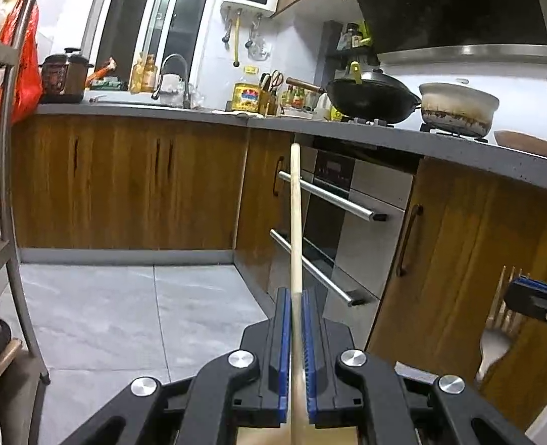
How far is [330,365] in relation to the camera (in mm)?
78

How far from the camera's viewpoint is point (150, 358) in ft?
3.019

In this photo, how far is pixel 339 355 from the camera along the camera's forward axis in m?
0.078

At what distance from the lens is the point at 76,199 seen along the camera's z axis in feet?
4.152

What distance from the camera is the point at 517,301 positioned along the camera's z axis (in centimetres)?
14.2

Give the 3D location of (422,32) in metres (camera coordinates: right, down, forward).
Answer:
(0.606, -0.795, 1.008)

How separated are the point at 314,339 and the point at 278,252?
108.4cm

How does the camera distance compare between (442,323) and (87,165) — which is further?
(87,165)

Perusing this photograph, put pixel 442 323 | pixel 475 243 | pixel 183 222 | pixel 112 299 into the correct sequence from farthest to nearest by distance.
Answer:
1. pixel 183 222
2. pixel 112 299
3. pixel 442 323
4. pixel 475 243

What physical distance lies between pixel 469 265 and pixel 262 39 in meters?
1.958

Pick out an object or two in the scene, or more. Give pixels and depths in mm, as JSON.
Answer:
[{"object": "fork", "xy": [497, 331], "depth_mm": 154}, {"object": "wooden chopstick", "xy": [296, 246], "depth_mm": 149}]

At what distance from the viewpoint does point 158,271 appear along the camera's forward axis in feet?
4.892

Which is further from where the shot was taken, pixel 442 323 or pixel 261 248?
pixel 261 248

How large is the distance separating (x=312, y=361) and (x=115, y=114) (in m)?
1.451

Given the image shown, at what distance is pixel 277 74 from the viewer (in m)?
1.780

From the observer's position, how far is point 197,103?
1798 millimetres

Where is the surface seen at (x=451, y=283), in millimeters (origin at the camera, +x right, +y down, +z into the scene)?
(317, 110, 484)

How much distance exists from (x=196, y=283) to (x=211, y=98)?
3.872 ft
